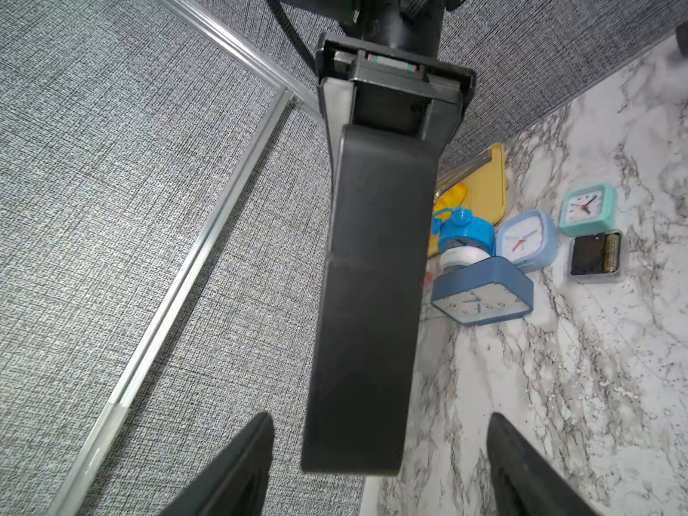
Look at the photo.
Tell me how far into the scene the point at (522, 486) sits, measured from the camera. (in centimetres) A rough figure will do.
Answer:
Around 6 cm.
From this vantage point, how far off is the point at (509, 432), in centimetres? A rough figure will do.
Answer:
Around 8 cm.
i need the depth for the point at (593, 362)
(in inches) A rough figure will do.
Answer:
Around 13 in.
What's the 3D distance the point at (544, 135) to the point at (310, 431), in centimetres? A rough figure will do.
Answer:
Around 64 cm.
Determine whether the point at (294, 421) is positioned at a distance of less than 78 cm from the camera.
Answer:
Yes.
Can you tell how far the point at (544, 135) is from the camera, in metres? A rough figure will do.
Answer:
Around 0.52 m.
